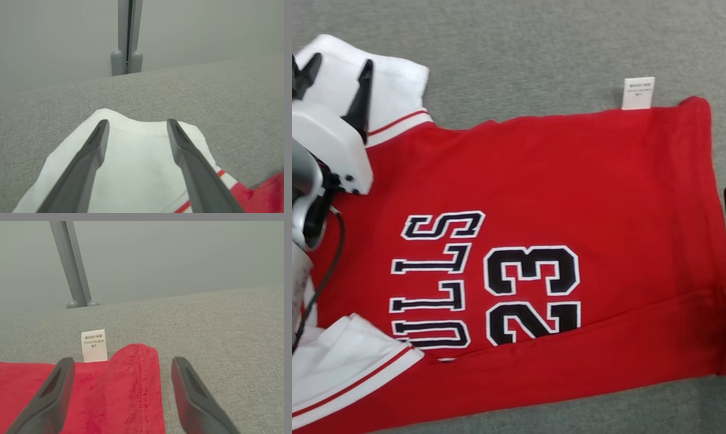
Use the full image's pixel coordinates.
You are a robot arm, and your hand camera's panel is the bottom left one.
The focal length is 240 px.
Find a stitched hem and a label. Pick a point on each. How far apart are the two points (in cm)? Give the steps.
Stitched hem: pixel (143, 420), depth ≈ 17.2 cm
Label: pixel (93, 345), depth ≈ 23.8 cm
Difference in the image plane ≈ 6.9 cm
Depth difference = 23.8 - 17.2 = 6.6 cm
Total distance = √(difference in the image plane² + depth difference²) = √(6.9² + 6.6²) = 9.5 cm
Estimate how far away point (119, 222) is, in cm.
57.0
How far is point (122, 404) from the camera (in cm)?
18.0
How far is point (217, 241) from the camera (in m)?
0.575
